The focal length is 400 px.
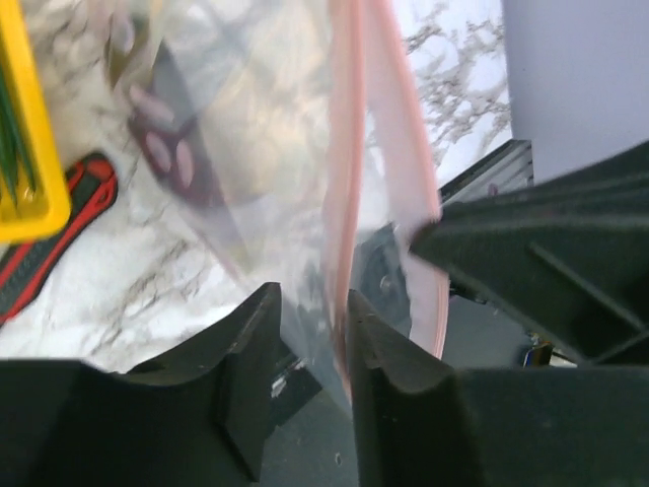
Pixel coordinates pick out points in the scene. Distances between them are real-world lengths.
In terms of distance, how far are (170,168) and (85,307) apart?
5.44 inches

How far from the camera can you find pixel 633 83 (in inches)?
21.75

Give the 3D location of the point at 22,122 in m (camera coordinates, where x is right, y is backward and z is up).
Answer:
(-0.193, -0.249, 0.080)

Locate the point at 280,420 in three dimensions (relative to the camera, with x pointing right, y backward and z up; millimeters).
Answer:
(-58, -492, -214)

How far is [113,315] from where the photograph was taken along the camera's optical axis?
1.141ft

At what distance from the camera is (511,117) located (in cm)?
67.9

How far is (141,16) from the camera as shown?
310 millimetres

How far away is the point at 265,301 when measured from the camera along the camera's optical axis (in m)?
0.12

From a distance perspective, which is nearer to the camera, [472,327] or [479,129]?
[479,129]

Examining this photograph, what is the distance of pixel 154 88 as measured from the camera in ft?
1.08

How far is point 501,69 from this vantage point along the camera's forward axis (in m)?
0.62

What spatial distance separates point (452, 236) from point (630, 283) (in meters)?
0.06

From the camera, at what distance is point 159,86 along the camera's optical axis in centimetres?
33.0

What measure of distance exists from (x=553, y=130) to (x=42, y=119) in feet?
2.33

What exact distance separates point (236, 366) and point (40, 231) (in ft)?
0.79

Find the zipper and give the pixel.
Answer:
(350, 152)

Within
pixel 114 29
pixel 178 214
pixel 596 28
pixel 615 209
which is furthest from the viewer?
pixel 596 28

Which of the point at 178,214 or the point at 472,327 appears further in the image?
the point at 472,327
